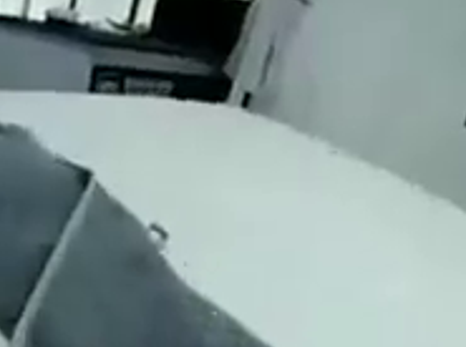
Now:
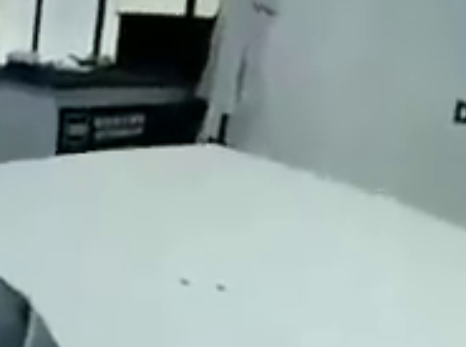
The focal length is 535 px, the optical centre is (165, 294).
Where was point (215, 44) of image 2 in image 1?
[247, 25]
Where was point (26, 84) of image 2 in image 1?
[65, 38]
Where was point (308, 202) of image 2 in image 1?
[312, 158]
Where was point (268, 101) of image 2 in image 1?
[291, 86]
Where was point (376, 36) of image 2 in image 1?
[402, 37]
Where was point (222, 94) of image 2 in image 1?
[248, 74]
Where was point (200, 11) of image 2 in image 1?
out of view
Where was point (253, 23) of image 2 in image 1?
[286, 11]
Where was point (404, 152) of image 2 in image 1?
[414, 149]
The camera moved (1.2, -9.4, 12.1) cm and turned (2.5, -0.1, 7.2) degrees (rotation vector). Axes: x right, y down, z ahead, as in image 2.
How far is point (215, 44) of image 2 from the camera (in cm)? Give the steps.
Same point in image 1: (247, 25)
Lens distortion: too large to triangulate
Depth by eye ~ 244.3 cm
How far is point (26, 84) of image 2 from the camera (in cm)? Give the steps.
Same point in image 1: (65, 38)
Lens distortion: too large to triangulate
Depth by eye ~ 229.4 cm
